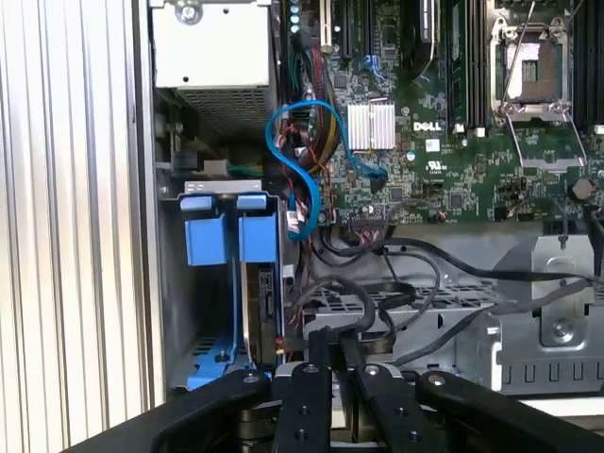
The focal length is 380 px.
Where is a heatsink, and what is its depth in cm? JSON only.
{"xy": [372, 126], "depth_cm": 34.3}
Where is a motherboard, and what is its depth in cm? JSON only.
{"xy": [454, 179], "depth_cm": 35.8}
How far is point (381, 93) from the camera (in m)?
0.349
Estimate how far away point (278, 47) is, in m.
0.280
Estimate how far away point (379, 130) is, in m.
0.345
